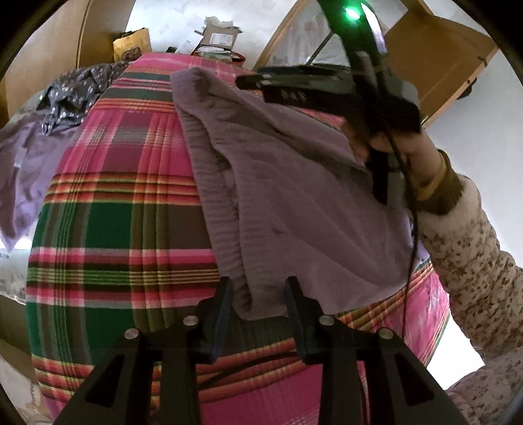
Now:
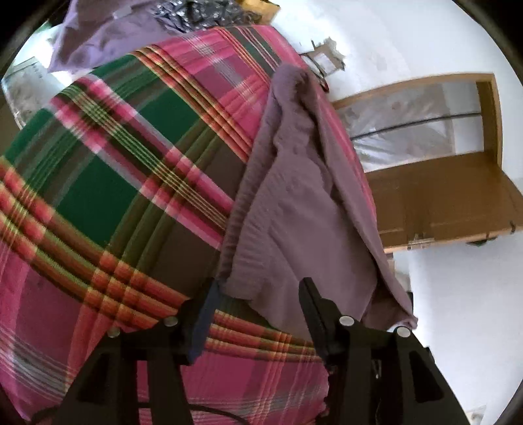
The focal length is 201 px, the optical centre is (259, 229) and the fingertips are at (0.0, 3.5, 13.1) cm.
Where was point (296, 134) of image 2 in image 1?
[227, 126]
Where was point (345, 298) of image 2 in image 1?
[384, 238]
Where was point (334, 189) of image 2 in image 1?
[305, 147]
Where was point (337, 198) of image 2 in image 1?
[314, 154]
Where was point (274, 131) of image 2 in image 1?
[208, 142]
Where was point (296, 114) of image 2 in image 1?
[213, 110]
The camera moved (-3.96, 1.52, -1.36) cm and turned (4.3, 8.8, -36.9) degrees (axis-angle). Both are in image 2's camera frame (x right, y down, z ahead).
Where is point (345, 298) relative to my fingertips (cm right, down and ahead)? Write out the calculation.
In image 1: (384, 238)
Lens distortion: too large to triangulate
Estimated depth: about 27.3 cm
Right of the camera: about 13.2 cm
Down from the camera: about 10.5 cm
From the fingertips = (right, down, depth) - fingertips = (13.2, 10.5, 27.3) - (0.0, 3.5, 13.1) = (13.2, 7.0, 14.2) cm
If I closed now, would that point be between the fingertips? no
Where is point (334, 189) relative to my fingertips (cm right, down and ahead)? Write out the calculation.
In image 1: (305, 147)
Lens distortion: small
Without the rotation = (305, 147) rotated by (-4.3, -8.8, 36.9) degrees = (308, 198)
Shift in x = 308 - 334 = -26 px
Pixels from centre = 308 - 259 = 49 px
Depth = (focal length * move right - pixels from centre * move ahead) / shift = (201 * (-3.96) - 49 * (-1.36)) / (-26) = (-795.96 - (-66.64)) / (-26) = -729.32 / (-26) = 28.1 cm
Right of the camera: about 11.1 cm
Down from the camera: about -6.1 cm
From the fingertips = (right, down, depth) - fingertips = (11.1, -6.1, 28.1) - (0.0, 3.5, 13.1) = (11.1, -9.6, 15.0) cm
If I closed now, would that point be between the fingertips? no
